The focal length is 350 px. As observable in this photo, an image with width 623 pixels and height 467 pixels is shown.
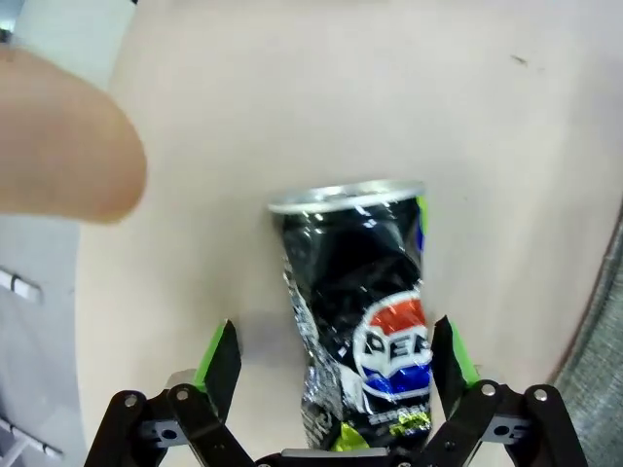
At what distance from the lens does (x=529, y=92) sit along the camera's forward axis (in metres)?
0.132

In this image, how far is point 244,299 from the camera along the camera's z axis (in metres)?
0.145

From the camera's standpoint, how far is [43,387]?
46.18 inches

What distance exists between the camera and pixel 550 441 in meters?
0.066

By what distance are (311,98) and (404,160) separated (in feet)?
0.144

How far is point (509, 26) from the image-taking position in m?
0.124

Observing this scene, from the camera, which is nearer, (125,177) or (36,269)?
(125,177)

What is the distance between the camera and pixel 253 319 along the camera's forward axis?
0.148 metres

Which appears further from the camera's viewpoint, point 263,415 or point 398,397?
point 263,415

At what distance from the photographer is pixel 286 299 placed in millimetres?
146

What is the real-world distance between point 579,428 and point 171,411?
20.0cm

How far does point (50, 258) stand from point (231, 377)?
1.317 m

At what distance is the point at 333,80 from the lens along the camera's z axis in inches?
5.01

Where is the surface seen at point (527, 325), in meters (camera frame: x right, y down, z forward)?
(0.111, 0.045, 0.160)

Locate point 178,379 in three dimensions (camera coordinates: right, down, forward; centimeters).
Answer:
(-4.5, 4.6, 10.4)

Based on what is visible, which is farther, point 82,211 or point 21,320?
point 21,320

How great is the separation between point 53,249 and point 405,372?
1351mm
